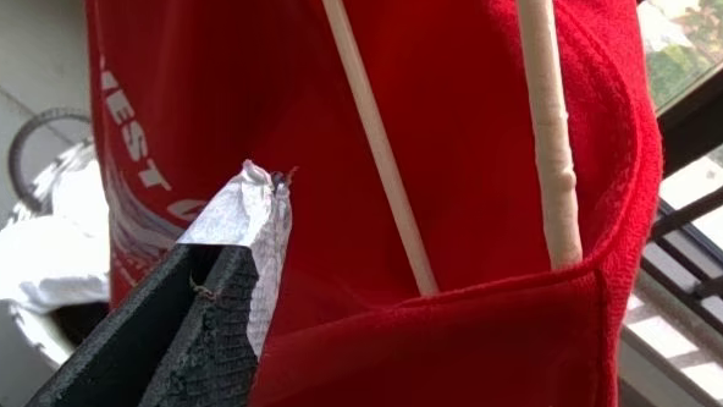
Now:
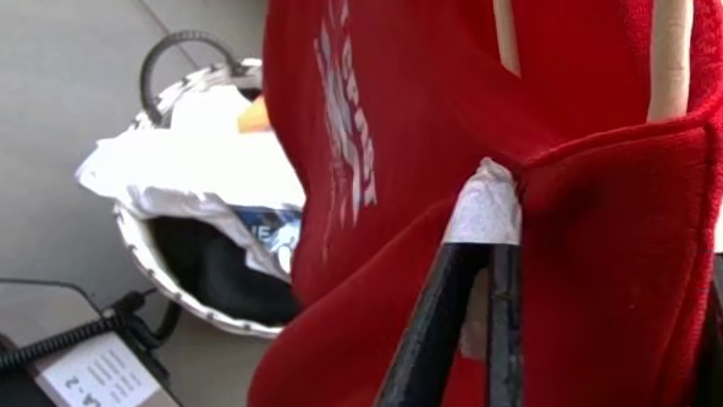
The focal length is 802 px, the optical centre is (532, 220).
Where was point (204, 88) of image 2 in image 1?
[80, 165]
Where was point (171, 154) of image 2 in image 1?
[61, 241]
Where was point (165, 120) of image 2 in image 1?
[45, 206]
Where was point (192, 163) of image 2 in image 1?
[85, 246]
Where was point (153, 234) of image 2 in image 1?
[58, 326]
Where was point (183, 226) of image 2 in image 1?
[90, 311]
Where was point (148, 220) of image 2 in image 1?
[50, 313]
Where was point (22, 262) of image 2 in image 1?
out of view
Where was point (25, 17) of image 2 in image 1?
out of view
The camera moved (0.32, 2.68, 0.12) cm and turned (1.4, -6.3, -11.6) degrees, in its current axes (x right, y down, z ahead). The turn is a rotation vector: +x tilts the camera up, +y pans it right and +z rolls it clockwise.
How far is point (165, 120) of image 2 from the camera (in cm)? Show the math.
Same point in image 1: (45, 206)
Lens distortion: small
With the camera's turn undone = (45, 206) rotated by (-1.4, 6.3, 11.6) degrees = (169, 142)
Disparity in y = 142 - 120 = 22 px
Pixels from centre = 142 - 220 = -78 px
Depth = (focal length × move down - pixels from centre × move ahead) / disparity = (802 × 2.68 - (-78) × 0.12) / 22 = (2149.36 - (-9.36)) / 22 = 2158.72 / 22 = 98.1 cm
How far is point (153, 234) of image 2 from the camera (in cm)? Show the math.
Same point in image 1: (58, 326)
Lens distortion: small
With the camera's turn undone = (58, 326) rotated by (-1.4, 6.3, 11.6) degrees = (156, 256)
Disparity in y = 256 - 234 = 22 px
Pixels from centre = 256 - 220 = 36 px
Depth = (focal length × move down - pixels from centre × move ahead) / disparity = (802 × 2.68 - 36 × 0.12) / 22 = (2149.36 - 4.32) / 22 = 2145.04 / 22 = 97.5 cm
